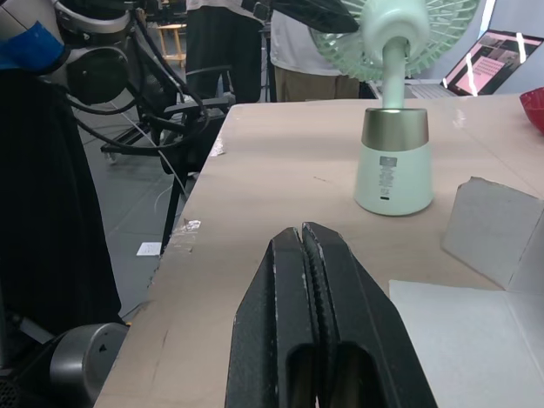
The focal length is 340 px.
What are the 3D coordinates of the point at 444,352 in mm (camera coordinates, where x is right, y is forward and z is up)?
(109, 213, -95)

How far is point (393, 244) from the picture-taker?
0.997ft

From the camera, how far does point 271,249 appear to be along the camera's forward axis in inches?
3.17

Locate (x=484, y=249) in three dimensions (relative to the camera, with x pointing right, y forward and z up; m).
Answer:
(0.163, 0.258, -0.035)

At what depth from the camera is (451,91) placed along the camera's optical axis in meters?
1.132

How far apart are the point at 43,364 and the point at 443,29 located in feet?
1.540

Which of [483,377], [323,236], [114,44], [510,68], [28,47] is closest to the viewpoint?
[323,236]

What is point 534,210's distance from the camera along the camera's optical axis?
0.215 m

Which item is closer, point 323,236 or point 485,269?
point 323,236

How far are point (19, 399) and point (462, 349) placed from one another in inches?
13.17

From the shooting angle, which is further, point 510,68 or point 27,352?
point 510,68

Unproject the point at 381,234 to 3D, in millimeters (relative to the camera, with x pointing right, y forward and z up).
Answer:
(103, 318, -29)

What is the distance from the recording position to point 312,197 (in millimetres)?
379

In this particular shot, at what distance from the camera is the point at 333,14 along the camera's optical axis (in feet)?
0.922

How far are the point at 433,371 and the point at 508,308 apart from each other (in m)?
0.085

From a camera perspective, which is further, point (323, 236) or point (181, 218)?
point (181, 218)

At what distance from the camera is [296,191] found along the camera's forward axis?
0.390 meters

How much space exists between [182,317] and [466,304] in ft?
0.680

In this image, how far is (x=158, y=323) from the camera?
0.242 m

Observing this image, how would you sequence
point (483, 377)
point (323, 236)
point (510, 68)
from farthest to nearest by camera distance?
point (510, 68)
point (483, 377)
point (323, 236)

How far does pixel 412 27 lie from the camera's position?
0.270 metres

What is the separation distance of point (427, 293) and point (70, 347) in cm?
32.9

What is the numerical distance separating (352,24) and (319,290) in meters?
0.284
